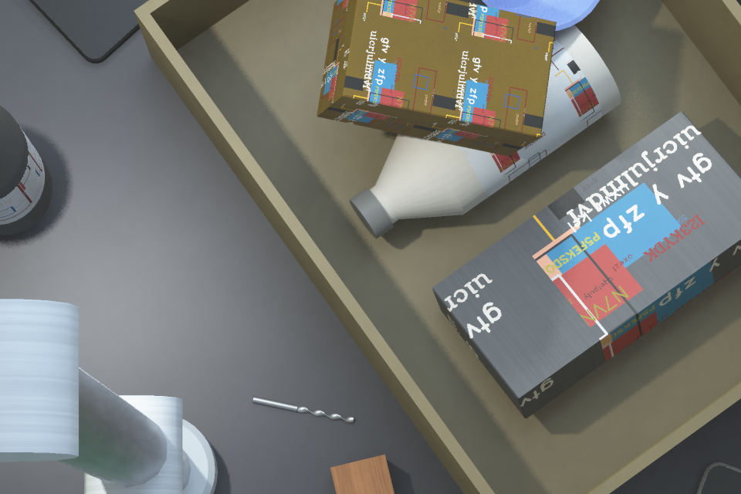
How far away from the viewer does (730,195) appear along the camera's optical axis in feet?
4.92

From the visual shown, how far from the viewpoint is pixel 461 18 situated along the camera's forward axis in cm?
143.4

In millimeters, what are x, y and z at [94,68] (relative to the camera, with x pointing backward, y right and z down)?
(-1572, -180, -116)

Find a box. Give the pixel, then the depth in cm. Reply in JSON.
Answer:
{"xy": [599, 265], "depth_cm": 149.8}

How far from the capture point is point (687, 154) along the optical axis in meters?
1.52

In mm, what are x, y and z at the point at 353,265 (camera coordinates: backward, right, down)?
(-1549, -11, 12)

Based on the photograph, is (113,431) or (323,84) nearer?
(113,431)

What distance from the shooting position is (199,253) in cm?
155.3

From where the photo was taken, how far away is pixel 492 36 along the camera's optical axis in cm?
143.8

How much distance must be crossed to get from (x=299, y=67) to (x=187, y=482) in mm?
283

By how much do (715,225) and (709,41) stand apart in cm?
12.5

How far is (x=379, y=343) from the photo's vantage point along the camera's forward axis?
56.07 inches

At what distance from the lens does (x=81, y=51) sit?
61.63 inches

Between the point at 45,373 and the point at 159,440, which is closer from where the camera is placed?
the point at 45,373

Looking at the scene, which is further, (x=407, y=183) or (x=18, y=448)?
(x=407, y=183)

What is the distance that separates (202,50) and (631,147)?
0.937 ft

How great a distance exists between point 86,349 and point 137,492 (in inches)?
9.78

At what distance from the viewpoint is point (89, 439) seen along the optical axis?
105.8 cm
